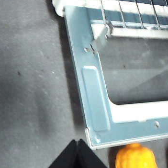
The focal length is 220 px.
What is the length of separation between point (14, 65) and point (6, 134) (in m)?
0.080

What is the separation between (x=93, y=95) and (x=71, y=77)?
6.1 centimetres

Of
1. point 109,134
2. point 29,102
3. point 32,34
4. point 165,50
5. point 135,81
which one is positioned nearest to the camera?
point 109,134

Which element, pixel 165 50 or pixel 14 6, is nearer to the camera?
pixel 14 6

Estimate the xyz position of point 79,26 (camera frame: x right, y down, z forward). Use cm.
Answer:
(-0.5, -6.6, 25.4)

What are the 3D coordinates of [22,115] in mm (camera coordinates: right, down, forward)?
(-68, 34, 235)

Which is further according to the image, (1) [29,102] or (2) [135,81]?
(2) [135,81]

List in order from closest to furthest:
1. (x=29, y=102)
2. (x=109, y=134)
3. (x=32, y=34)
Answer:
1. (x=109, y=134)
2. (x=29, y=102)
3. (x=32, y=34)

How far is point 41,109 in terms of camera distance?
24.6 cm

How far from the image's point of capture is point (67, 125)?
0.823 feet

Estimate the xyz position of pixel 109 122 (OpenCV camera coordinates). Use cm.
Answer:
(2.6, 3.9, 22.1)

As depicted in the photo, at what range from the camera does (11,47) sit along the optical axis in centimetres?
26.0

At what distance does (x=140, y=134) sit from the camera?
0.753 feet

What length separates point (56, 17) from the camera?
0.991 feet

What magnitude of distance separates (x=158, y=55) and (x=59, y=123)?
19.9 centimetres

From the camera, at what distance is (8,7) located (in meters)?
0.279

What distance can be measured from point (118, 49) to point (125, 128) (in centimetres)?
13.9

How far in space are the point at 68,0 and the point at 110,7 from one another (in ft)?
0.201

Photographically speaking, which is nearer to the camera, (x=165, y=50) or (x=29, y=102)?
(x=29, y=102)

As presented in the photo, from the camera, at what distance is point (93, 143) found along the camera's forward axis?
205 mm

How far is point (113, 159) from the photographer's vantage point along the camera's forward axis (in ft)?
0.841

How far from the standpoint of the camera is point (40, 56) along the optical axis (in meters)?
0.271

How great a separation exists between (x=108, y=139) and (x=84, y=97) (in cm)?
4.8
